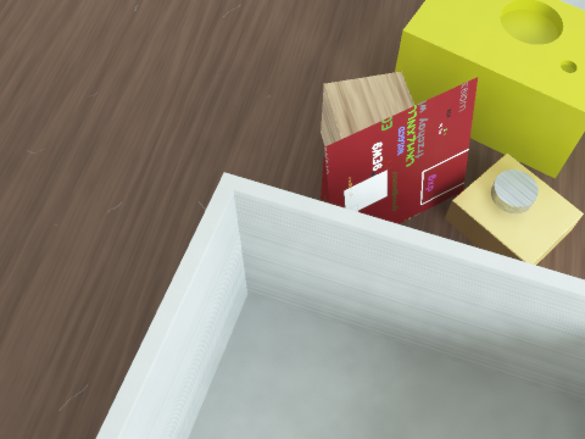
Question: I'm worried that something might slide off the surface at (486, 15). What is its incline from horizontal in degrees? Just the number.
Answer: 0

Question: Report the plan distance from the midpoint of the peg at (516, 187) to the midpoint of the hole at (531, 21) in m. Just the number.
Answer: 0.105

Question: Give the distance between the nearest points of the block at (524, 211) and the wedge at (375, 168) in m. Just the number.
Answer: 0.006

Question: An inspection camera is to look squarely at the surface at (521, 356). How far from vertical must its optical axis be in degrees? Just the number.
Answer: 90

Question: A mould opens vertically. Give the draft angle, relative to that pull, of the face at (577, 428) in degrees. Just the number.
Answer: 90

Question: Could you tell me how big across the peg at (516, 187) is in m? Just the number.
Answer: 0.027

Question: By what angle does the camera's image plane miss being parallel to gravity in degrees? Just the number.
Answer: 60

